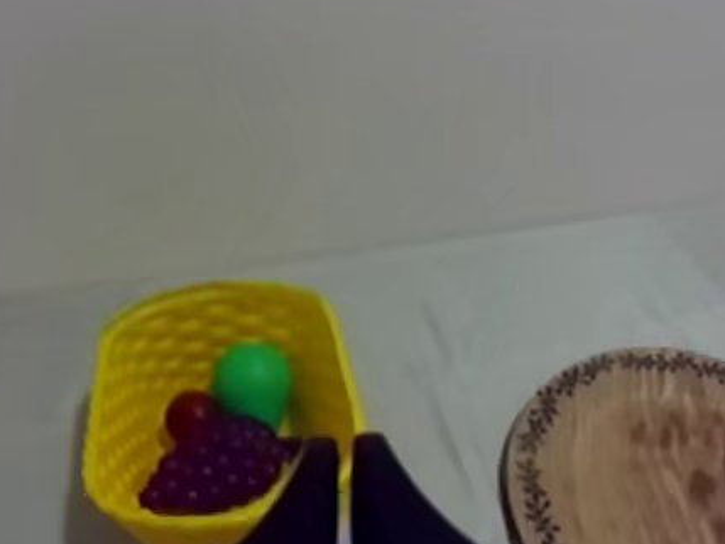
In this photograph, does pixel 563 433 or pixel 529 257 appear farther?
pixel 529 257

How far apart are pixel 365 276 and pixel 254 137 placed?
0.188 metres

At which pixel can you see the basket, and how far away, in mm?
(125, 394), 466 mm

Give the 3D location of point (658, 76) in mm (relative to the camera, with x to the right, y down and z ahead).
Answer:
(354, -232, 698)

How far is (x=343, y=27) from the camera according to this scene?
61.0 centimetres

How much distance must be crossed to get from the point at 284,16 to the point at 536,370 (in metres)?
0.409

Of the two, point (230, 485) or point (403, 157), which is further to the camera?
point (403, 157)

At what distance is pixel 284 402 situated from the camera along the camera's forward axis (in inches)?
20.66

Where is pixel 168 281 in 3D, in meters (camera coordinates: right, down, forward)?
(-0.219, 0.010, 0.717)

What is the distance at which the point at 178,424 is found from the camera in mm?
494

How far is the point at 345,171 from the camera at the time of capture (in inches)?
27.50

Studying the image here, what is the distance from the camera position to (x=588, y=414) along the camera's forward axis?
53.0 cm

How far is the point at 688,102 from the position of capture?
72.2 cm

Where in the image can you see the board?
(675, 475)

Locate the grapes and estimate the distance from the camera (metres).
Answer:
[212,470], 0.427 metres

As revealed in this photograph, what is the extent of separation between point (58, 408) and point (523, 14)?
0.605 m

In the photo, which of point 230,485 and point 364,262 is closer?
point 230,485

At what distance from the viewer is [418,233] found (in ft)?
2.469

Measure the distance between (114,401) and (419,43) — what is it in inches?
17.51

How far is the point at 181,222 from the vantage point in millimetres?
697
